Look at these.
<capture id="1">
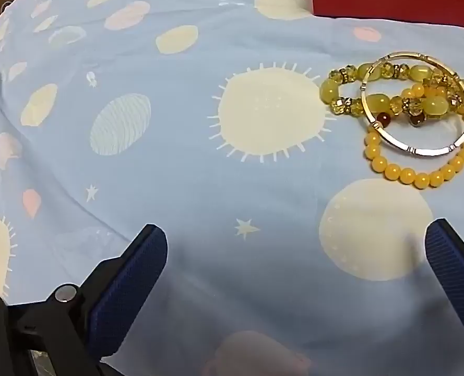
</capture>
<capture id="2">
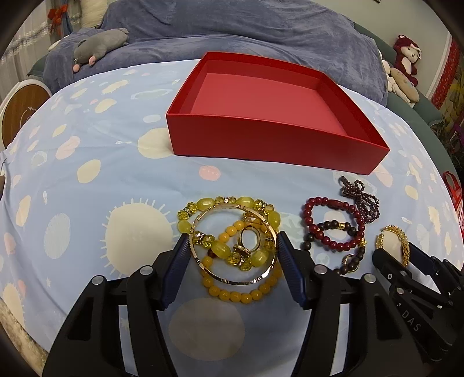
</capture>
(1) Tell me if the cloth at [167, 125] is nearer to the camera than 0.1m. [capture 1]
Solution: No
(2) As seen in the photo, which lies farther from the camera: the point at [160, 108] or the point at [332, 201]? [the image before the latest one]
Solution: The point at [160, 108]
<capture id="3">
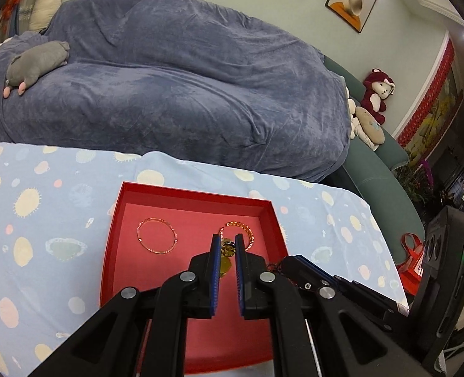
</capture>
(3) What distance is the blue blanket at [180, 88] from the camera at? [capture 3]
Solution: 0.730m
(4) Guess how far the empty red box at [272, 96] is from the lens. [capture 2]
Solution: 0.266m
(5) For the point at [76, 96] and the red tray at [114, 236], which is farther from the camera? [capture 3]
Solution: The point at [76, 96]
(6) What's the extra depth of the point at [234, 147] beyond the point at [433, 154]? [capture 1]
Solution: 0.035m
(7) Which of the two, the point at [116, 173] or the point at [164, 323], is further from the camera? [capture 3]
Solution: The point at [116, 173]
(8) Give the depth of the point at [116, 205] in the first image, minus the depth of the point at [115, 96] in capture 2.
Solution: -0.074m
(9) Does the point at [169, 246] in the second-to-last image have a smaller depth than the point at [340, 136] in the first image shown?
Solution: Yes
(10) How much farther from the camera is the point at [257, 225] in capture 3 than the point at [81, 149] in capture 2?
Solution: 0.177m
